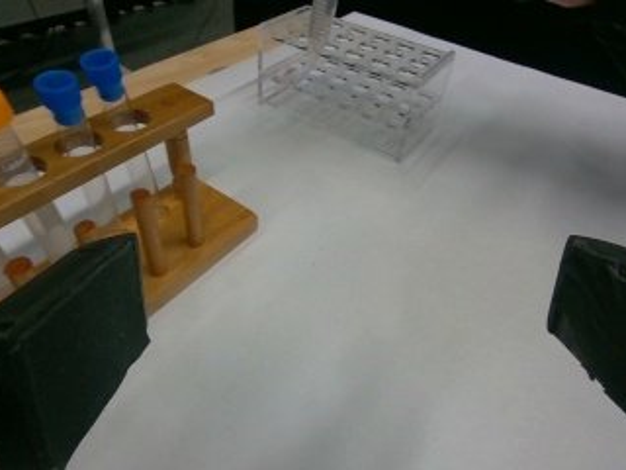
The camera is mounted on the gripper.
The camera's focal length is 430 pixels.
Prompt: Which object lies further away from the lens, the wooden rack near (x=173, y=108) or the blue cap near (x=98, y=61)?
Response: The wooden rack.

Prompt: 0.03 m wide hole, the blue cap near (x=98, y=61) pass or not
(yes/no)
Response: Yes.

